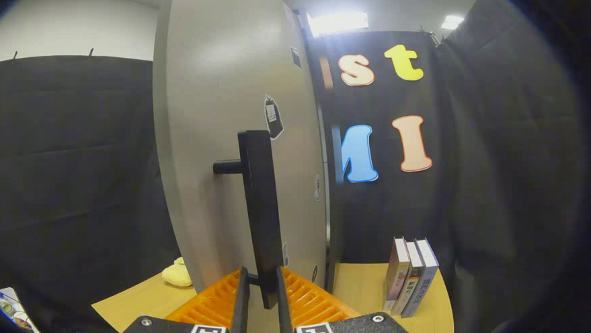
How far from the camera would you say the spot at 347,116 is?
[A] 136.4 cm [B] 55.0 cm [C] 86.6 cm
[C] 86.6 cm
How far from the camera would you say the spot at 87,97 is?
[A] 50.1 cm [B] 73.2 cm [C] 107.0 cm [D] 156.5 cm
[B] 73.2 cm
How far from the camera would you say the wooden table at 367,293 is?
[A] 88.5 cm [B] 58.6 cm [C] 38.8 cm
[B] 58.6 cm
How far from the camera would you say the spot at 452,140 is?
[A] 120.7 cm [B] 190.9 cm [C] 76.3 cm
[C] 76.3 cm
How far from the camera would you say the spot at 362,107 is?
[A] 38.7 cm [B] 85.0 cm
[B] 85.0 cm
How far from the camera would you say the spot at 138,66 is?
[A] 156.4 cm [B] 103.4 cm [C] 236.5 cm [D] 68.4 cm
[B] 103.4 cm
